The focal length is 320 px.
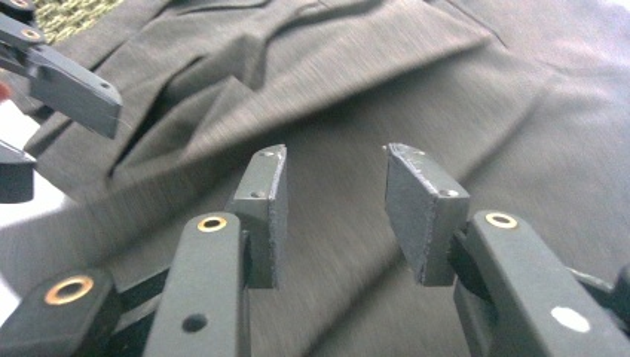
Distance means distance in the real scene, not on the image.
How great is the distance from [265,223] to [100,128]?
119mm

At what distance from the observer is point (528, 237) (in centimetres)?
6.8

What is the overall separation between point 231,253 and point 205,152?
5.57 inches

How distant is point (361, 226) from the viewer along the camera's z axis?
187 mm

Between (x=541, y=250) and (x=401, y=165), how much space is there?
0.04 meters

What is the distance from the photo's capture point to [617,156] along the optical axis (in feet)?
0.62

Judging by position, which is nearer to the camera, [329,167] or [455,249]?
[455,249]

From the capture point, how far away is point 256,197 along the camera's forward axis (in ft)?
0.26

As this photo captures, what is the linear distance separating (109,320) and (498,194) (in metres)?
0.20

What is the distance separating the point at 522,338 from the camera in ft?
0.17

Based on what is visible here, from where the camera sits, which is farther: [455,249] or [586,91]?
[586,91]

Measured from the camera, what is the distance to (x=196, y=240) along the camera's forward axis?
0.217ft

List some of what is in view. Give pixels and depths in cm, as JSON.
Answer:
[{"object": "cloth", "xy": [446, 89], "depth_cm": 22.1}]

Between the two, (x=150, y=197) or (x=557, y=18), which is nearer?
(x=150, y=197)

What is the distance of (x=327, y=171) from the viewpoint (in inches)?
8.09

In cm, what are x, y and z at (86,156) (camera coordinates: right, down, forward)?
(-16.5, -1.5, 23.2)

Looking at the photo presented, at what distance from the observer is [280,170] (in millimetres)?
93

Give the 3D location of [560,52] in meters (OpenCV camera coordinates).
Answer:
(0.184, -0.094, 0.239)
